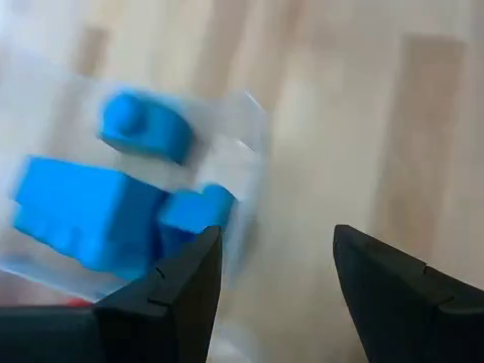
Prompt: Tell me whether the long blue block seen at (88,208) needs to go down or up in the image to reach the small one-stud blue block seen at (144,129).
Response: Up.

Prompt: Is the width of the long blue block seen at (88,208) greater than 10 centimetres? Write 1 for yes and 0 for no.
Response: 0

